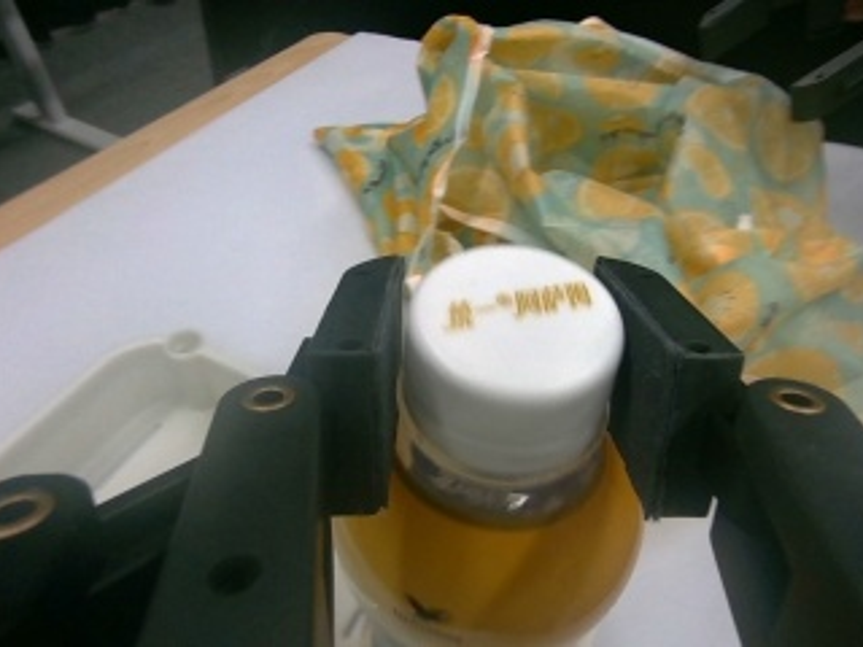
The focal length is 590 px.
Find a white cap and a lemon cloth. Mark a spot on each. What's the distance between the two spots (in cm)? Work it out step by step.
White cap: pixel (516, 338), depth ≈ 9.0 cm
Lemon cloth: pixel (594, 146), depth ≈ 33.4 cm
Offset in the image plane ≈ 12.4 cm
Depth offset = 33.4 − 9.0 = 24.4 cm
Straight-line distance = √(offset in the image plane² + depth offset²) = √(12.4² + 24.4²) = 27.4 cm
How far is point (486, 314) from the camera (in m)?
0.093
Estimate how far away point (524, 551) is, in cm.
9.3
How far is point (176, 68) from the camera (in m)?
1.882
